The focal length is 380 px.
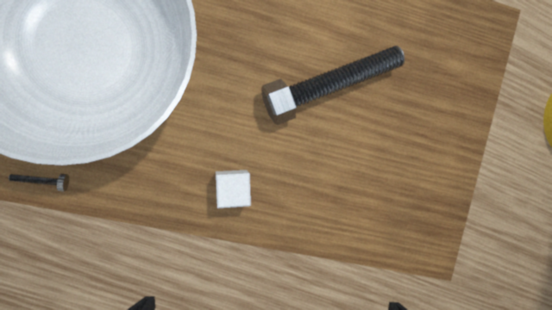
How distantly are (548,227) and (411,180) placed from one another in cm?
16.6

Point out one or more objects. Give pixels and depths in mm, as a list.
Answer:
- block (233, 189): 311 mm
- bowl (90, 75): 307 mm
- bolt (327, 83): 321 mm

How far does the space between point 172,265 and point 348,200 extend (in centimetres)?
17.1

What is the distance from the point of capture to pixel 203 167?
33.2 cm

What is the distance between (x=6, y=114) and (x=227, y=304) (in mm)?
236

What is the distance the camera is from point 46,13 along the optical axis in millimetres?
298

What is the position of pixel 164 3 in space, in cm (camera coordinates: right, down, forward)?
(-8.6, -11.7, 29.4)

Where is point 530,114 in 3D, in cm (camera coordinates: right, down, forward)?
(25.7, -4.2, 38.5)

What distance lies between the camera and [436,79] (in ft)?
1.193

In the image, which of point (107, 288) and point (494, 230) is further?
point (494, 230)

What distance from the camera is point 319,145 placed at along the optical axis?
34.9 cm

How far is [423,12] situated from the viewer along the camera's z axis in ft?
1.168

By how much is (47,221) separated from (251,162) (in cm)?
17.6

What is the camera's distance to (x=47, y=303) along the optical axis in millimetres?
319

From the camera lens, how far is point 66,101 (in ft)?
0.997

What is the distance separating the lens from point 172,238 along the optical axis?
0.333 metres

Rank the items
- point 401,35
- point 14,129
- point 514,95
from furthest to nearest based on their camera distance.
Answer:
1. point 514,95
2. point 401,35
3. point 14,129
